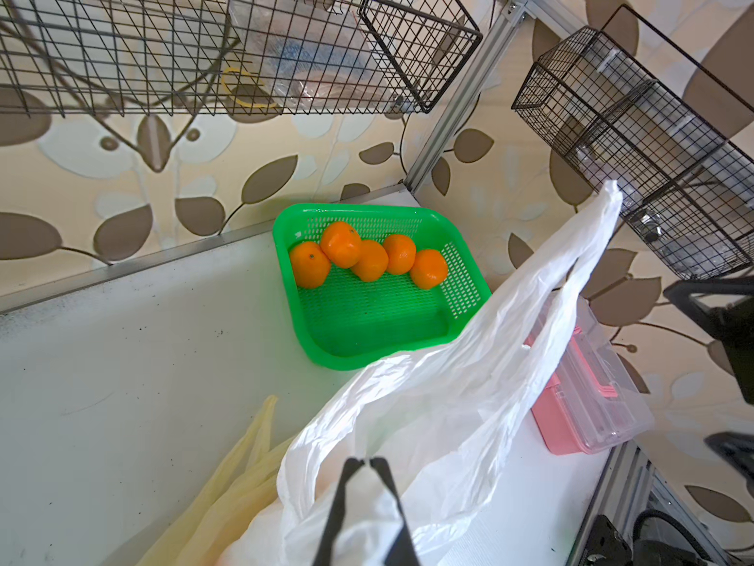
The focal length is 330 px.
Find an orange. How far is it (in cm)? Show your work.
Pixel: (399, 246)
Opposite edges: (397, 235), (403, 273)
Size in pixels = sqrt((403 - 397)^2 + (273 - 235)^2) = 38 px
True size: about 7.0 cm
Depth = focal length * true size / size in pixels = 330 * 7.0 / 38 = 60.8 cm
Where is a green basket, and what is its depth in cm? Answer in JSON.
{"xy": [357, 320], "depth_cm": 57.2}
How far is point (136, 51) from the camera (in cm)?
30.8
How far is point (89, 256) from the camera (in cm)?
44.1
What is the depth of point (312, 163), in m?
0.588
